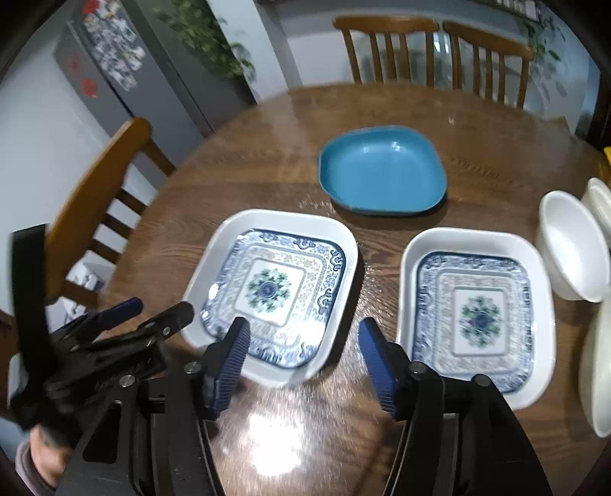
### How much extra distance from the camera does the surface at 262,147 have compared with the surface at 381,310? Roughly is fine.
approx. 6 in

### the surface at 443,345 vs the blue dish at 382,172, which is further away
the blue dish at 382,172

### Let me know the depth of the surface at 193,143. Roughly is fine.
approx. 39 in

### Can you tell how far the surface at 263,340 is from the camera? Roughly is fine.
approx. 8 in

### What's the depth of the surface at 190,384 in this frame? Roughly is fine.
approx. 3 in

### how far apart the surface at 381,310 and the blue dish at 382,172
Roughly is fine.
approx. 6 in

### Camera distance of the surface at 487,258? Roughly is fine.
approx. 7 in

